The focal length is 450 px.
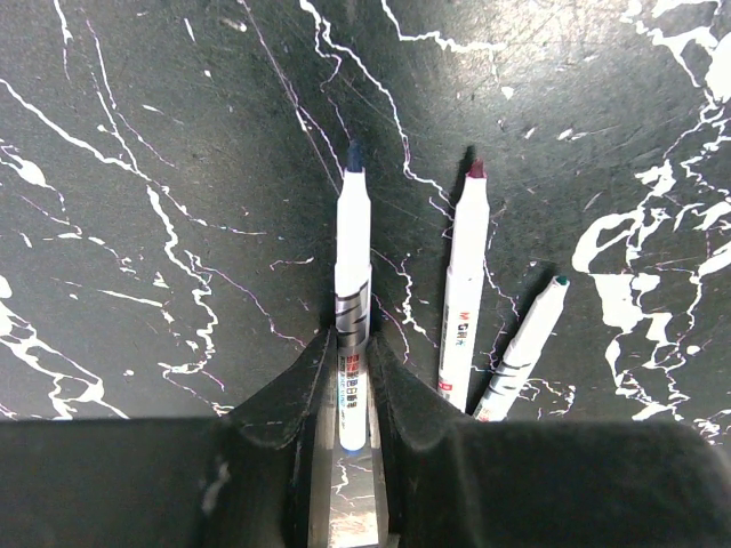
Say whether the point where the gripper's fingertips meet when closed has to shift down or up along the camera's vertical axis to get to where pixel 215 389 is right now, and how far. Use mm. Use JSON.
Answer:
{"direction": "down", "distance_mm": 24}

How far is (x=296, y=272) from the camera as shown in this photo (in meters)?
0.13

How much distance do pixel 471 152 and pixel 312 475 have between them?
0.263ft

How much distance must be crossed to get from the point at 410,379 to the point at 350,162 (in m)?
0.05

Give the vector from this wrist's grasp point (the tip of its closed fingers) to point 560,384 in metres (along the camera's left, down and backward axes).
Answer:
(-0.077, 0.021, -0.016)

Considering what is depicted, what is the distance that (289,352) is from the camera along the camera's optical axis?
154 millimetres

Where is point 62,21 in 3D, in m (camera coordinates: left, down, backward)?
(0.057, -0.049, -0.086)

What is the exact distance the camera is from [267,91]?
0.310ft

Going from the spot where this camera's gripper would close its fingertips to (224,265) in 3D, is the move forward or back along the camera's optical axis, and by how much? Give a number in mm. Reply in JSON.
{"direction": "back", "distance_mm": 22}

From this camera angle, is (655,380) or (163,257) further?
(655,380)

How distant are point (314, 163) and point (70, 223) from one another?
68 millimetres

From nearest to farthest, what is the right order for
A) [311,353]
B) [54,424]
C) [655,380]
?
[54,424], [311,353], [655,380]

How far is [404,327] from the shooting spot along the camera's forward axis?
0.474 feet

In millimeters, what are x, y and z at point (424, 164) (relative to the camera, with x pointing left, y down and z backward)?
(-16, -26, -106)

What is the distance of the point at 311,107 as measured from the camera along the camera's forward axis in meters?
0.10

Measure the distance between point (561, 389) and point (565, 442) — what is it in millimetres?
152

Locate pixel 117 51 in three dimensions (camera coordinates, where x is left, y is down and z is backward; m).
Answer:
(0.048, -0.045, -0.089)

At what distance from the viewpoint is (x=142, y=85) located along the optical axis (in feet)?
0.31

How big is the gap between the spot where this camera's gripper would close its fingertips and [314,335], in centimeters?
1.2

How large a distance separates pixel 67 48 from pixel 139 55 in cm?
1.4

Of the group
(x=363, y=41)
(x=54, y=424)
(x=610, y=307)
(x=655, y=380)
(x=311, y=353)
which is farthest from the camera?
(x=655, y=380)

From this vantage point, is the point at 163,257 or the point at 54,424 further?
the point at 163,257

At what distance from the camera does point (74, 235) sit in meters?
0.12

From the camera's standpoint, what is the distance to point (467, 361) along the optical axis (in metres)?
0.14

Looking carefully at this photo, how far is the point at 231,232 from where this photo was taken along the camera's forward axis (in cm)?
12.0

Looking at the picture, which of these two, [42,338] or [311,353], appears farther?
[42,338]

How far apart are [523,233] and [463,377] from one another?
54 millimetres
